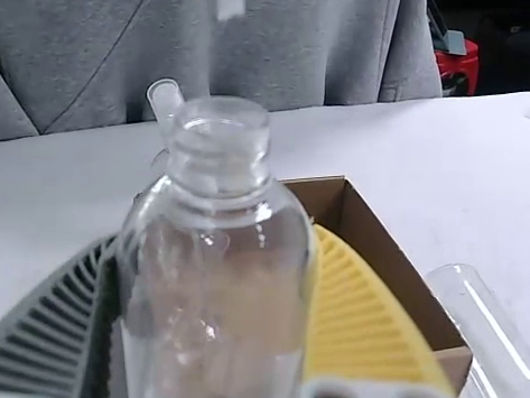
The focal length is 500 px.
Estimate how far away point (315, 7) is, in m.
0.51
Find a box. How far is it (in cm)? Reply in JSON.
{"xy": [334, 203], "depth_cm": 36.5}
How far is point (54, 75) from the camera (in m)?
0.49
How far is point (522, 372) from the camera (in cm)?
26.9
